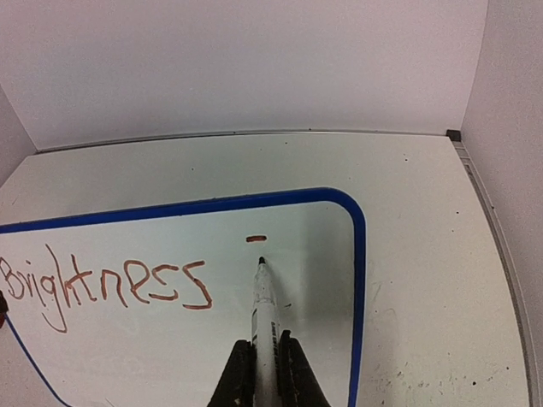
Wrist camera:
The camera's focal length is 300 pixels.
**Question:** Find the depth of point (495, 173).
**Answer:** 14.2 in

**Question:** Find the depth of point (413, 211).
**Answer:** 14.7 in

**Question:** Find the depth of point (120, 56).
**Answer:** 19.5 in

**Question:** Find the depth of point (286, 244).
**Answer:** 5.8 in

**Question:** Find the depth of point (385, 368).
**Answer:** 9.7 in

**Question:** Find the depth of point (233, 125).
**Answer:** 23.1 in

